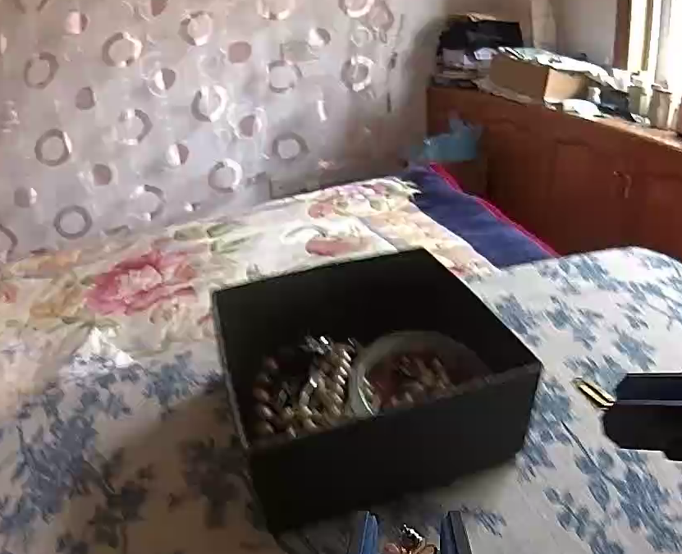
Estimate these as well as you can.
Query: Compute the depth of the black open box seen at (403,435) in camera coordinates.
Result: 0.19 metres
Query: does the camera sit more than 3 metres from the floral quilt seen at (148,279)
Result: no
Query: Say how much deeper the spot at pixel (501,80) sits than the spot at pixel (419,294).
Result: 1.53 metres
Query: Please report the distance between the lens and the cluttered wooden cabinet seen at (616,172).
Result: 1.38 metres
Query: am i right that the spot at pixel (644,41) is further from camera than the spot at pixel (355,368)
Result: yes
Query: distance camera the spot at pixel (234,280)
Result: 1.08 metres
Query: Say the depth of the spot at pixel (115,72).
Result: 1.72 metres
